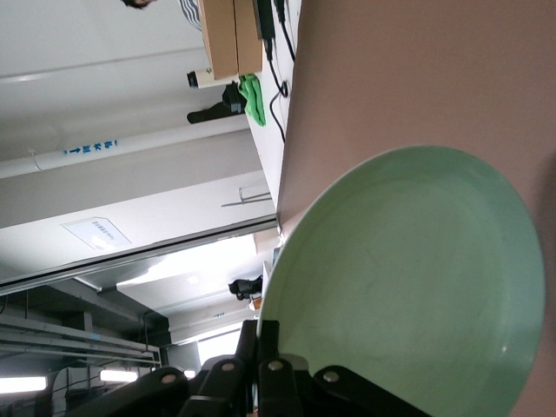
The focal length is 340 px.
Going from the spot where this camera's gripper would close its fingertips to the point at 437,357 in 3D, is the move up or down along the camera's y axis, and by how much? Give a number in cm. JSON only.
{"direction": "down", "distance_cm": 2.1}

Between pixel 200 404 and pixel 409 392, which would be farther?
pixel 409 392

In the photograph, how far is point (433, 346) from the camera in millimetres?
191

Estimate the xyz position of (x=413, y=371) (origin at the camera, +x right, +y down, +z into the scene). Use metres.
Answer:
(0.076, 0.090, 0.190)

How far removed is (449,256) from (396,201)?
0.048 meters

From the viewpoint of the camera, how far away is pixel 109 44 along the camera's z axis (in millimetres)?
2183

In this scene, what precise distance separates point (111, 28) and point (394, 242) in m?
2.522

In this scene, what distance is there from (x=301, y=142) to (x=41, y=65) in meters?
2.315

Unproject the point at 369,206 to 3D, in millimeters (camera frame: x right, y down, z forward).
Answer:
(44, -3, 168)

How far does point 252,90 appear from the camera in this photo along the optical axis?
1.128 m

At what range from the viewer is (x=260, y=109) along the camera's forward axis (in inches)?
44.48

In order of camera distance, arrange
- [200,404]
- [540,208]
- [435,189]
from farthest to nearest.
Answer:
[540,208]
[435,189]
[200,404]

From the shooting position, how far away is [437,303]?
0.190 metres

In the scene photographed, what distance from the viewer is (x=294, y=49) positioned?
63.4cm

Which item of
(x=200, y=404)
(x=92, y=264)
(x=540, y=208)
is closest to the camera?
(x=200, y=404)

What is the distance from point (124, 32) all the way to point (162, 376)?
256.6 centimetres

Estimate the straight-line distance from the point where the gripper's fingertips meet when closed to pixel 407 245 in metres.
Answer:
0.091

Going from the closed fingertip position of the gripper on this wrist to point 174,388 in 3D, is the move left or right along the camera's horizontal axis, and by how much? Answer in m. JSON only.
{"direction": "left", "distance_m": 0.023}

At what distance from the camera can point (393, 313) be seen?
187 millimetres

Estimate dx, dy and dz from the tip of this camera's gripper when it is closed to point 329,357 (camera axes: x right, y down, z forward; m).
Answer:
(0.036, 0.014, 0.012)

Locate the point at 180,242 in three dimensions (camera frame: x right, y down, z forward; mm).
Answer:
(-366, 111, 1227)

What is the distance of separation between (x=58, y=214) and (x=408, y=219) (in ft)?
9.354

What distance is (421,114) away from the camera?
288 mm

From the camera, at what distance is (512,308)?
7.32 inches

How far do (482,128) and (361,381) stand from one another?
0.656 ft

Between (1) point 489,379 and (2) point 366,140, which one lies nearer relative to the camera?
(1) point 489,379

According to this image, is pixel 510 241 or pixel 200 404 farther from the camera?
pixel 510 241
